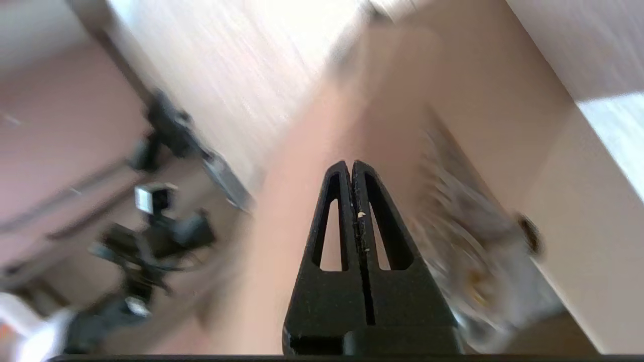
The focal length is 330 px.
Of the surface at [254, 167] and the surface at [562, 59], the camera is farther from the surface at [254, 167].
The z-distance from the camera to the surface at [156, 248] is 50 cm.
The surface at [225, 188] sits 114 cm from the camera.
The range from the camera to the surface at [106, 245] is 52 cm.
